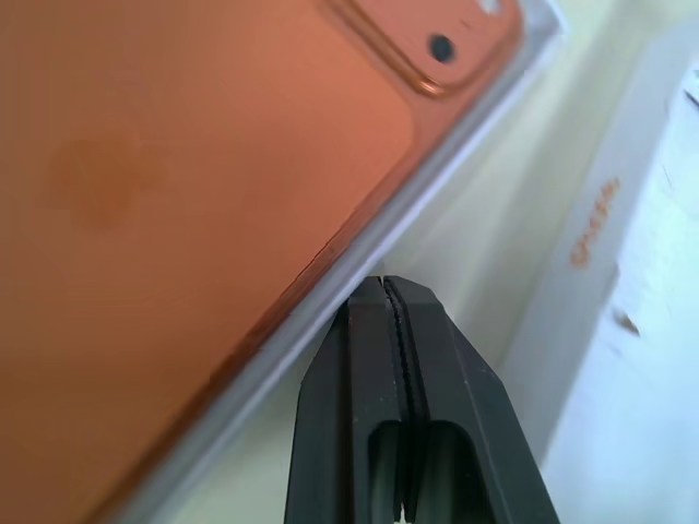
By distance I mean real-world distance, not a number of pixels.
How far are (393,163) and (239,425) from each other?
2.16 inches

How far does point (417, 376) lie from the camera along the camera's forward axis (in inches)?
2.49

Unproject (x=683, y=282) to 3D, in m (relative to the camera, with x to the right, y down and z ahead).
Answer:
(0.085, 0.005, 0.107)

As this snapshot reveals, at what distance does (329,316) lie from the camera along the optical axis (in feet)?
0.25

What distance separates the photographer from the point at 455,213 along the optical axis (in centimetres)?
10.1

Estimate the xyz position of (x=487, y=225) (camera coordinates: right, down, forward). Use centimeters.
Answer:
(3.5, -0.9, 10.6)

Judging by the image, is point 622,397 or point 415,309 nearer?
point 415,309

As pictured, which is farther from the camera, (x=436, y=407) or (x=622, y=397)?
(x=622, y=397)

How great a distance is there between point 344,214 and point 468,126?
1.36 inches

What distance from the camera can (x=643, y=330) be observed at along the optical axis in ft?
0.34

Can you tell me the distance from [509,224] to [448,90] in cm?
4.0

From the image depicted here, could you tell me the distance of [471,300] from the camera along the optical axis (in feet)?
0.34

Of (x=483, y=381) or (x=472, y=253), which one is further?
(x=472, y=253)

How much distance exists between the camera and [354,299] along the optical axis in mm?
71

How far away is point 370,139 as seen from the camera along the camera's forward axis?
81mm

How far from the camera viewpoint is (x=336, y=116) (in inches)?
3.17

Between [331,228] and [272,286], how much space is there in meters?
0.01

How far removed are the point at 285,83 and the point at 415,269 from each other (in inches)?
1.84

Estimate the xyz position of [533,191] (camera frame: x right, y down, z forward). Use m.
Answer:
(0.050, -0.019, 0.113)

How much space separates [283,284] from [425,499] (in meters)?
0.04

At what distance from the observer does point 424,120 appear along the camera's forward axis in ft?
0.28
